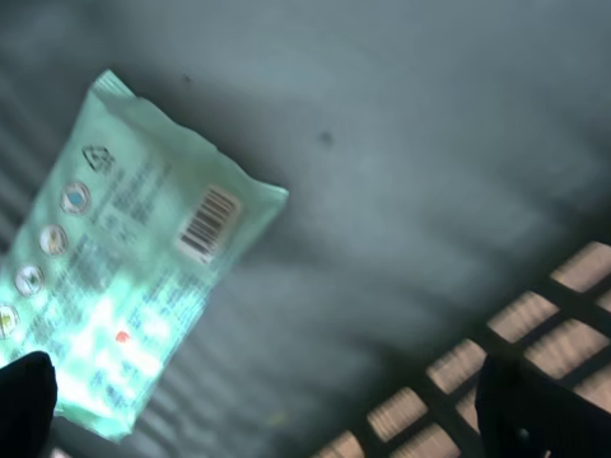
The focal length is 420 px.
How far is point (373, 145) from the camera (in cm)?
17.9
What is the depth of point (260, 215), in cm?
17.6
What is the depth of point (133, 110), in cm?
16.2
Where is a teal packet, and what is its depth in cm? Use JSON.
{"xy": [152, 211], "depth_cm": 16.1}
